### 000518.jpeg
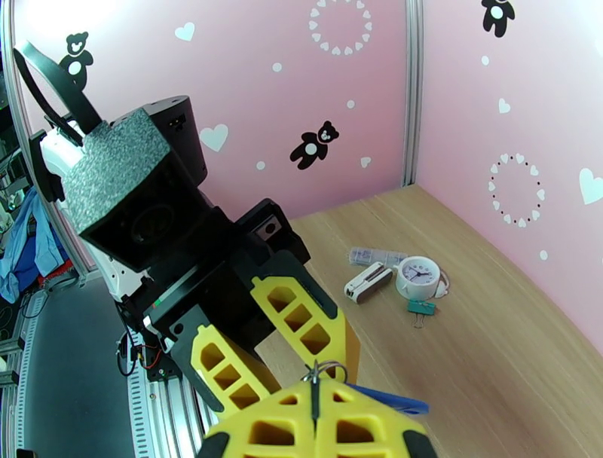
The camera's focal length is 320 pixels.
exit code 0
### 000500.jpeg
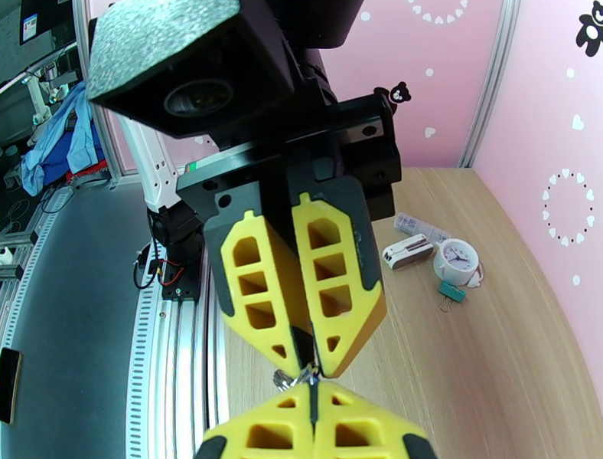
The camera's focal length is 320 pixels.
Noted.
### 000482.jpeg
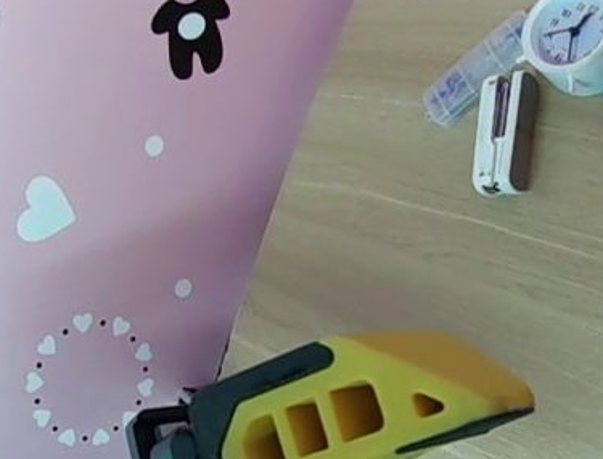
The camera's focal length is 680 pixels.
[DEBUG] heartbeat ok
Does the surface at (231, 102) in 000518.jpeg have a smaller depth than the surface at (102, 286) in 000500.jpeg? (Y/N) N
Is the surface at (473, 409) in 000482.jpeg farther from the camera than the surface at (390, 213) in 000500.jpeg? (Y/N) N
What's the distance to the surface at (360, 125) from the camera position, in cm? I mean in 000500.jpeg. 12.6 centimetres
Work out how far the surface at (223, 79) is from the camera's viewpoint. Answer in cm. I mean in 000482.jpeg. 78.5 centimetres
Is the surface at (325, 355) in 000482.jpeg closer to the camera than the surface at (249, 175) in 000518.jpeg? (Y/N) Y
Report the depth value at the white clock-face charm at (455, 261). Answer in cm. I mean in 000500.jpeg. 56.2 centimetres
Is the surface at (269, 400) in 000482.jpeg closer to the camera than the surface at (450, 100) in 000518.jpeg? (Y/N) Y
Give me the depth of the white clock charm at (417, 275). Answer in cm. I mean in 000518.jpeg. 60.3 centimetres
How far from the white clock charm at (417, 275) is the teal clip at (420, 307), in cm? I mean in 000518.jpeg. 7.0 centimetres
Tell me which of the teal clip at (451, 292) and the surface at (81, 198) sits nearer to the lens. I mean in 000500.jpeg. the teal clip at (451, 292)
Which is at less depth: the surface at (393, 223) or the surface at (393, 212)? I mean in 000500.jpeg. the surface at (393, 212)
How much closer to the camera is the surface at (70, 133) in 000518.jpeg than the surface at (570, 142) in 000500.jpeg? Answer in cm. 19.0 centimetres
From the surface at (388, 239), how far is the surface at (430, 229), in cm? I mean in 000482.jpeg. 4.9 centimetres
